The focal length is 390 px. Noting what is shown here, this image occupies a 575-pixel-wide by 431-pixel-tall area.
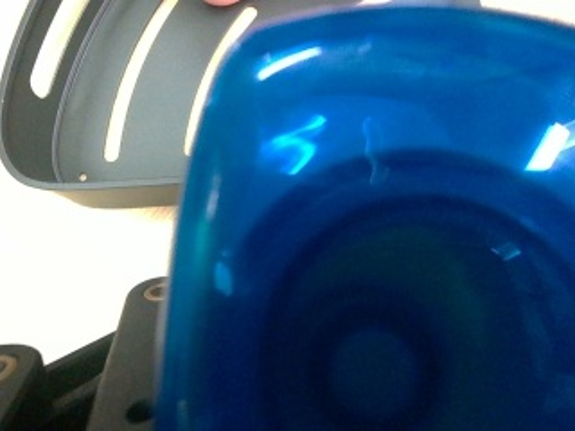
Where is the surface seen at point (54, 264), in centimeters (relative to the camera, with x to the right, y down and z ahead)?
(-11.3, 2.4, 18.8)

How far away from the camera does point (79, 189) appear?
0.15 meters

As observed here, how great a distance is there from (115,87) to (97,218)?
2.67 inches

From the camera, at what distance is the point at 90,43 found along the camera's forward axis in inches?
7.93

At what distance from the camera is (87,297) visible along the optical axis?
186 mm

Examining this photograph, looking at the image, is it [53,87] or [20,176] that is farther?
[53,87]

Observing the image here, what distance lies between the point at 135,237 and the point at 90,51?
101mm

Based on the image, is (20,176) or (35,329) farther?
(35,329)

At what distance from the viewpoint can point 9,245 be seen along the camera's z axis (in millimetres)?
190

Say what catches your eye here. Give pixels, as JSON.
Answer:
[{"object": "see-through blue container", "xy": [408, 223]}]

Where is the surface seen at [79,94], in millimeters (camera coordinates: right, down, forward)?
(-106, -62, 198)

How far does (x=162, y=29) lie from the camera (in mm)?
204

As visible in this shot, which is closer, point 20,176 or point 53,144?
point 20,176

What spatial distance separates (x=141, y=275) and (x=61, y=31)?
0.12 metres

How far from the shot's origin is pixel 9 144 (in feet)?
0.52

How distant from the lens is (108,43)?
0.20 meters

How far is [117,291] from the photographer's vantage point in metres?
0.18
